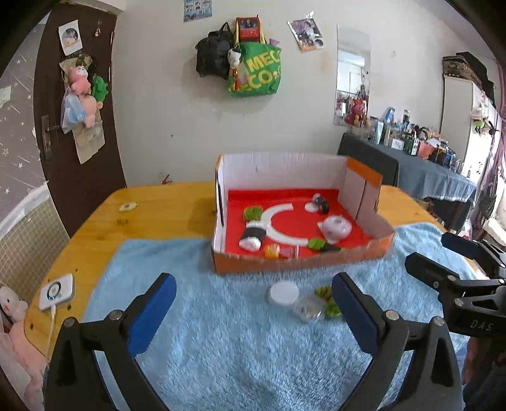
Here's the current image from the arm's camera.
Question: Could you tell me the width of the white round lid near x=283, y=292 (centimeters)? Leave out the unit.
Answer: 3.7

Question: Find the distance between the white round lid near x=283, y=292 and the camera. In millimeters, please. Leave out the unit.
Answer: 220

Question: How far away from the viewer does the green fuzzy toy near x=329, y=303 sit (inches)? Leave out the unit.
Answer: 7.7

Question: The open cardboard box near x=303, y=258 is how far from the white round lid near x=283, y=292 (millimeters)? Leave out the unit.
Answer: 47

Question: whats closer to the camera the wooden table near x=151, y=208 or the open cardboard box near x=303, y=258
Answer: open cardboard box

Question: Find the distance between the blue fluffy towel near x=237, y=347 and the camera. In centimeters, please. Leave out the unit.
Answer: 17.0

